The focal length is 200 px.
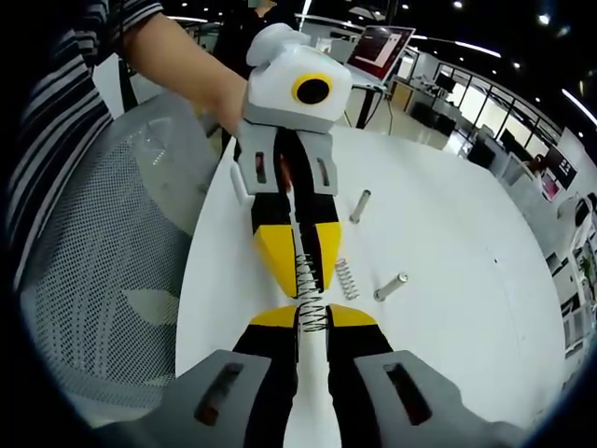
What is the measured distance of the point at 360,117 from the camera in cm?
74.8

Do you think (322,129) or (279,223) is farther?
(322,129)

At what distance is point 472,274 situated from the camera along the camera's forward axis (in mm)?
258

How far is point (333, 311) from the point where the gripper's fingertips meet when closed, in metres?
0.029

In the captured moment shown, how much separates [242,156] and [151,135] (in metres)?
0.207

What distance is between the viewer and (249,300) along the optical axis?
7.77 inches

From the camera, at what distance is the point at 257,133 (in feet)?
0.445

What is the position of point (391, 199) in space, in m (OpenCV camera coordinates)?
(0.161, -0.043, 0.350)

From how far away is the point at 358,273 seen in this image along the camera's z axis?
9.40 inches

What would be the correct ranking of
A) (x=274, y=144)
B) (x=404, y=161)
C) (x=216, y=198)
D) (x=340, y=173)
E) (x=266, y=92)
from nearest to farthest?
(x=266, y=92) → (x=274, y=144) → (x=216, y=198) → (x=340, y=173) → (x=404, y=161)

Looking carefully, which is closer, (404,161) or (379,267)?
(379,267)

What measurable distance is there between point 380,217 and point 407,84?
5.131m

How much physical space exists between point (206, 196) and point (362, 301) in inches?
10.70

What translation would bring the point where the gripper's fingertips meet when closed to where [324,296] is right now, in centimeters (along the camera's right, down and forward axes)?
(1.6, 2.2, 8.8)

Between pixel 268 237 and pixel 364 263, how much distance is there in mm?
171

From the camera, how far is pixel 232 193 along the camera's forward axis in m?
0.298

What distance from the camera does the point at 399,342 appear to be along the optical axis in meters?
0.182

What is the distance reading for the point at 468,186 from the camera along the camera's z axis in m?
0.490

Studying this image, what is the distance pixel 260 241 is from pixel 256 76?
112 mm

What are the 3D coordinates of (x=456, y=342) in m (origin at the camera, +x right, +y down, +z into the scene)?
(0.211, 0.169, 0.178)

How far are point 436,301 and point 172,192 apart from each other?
0.412 meters

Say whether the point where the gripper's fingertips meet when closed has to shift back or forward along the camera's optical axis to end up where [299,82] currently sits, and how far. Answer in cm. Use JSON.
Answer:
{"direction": "back", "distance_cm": 2.1}

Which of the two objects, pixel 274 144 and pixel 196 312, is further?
pixel 196 312

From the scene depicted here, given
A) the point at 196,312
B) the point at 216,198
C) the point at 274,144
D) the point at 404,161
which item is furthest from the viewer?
the point at 404,161

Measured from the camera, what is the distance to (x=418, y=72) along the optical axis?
11.403ft

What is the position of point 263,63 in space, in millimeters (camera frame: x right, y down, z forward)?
(-31, -114, 106)

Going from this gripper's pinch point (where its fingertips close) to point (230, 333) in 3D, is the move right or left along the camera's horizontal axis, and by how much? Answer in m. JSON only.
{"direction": "left", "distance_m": 0.081}
